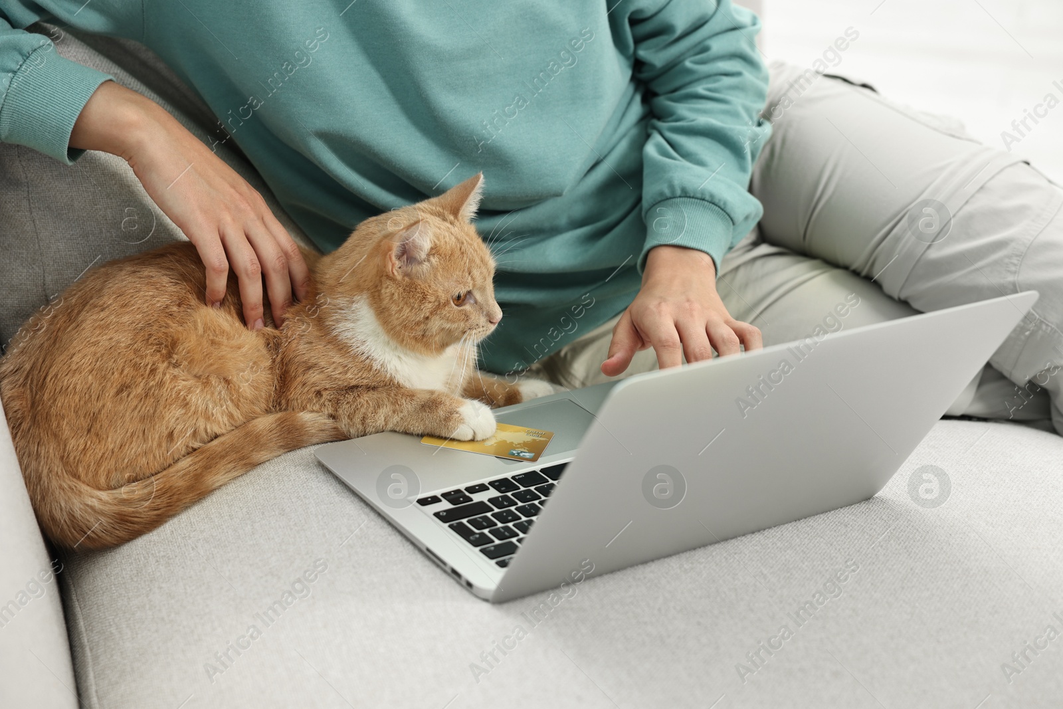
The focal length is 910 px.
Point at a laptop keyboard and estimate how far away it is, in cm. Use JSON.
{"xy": [495, 510], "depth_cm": 51.2}
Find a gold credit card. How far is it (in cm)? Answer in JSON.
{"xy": [502, 443], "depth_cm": 60.0}
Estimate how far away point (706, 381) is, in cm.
40.1
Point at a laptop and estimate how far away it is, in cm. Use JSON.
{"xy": [678, 451], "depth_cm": 42.1}
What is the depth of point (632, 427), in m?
0.40
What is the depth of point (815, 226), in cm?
83.1
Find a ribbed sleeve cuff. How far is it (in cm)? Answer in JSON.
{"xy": [688, 228], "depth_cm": 70.0}
